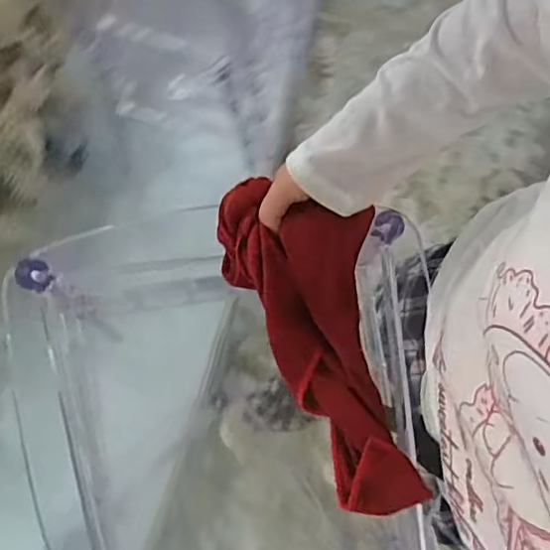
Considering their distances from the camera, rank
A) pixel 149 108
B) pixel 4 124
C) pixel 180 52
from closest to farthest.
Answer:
pixel 180 52 < pixel 149 108 < pixel 4 124

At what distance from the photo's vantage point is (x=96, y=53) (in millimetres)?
1048

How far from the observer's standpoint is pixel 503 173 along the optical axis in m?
1.60

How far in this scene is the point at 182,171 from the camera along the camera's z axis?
1551 millimetres

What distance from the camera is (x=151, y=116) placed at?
47.03 inches

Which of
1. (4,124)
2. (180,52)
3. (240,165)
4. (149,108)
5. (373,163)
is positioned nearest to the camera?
(373,163)

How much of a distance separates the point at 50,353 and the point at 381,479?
85.3 cm

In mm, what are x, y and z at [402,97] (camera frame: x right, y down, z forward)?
(92, -128, 400)

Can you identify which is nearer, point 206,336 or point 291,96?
point 206,336

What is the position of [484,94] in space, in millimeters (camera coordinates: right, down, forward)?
(147, -126, 389)

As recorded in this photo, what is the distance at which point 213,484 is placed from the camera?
1.24 metres

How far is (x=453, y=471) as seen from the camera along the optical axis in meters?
0.40

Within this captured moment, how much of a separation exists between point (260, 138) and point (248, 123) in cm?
8.6

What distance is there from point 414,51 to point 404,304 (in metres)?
0.28

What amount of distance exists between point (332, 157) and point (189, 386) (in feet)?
2.88

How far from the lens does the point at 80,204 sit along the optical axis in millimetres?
1408

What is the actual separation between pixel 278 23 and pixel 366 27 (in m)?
0.60

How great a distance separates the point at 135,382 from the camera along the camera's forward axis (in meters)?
1.19

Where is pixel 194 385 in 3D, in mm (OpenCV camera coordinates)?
(-178, 244, 1223)

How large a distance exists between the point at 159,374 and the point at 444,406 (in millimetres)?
873

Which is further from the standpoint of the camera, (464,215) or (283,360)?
(464,215)

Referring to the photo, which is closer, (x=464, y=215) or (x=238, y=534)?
(x=238, y=534)

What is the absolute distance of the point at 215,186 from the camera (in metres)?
1.60
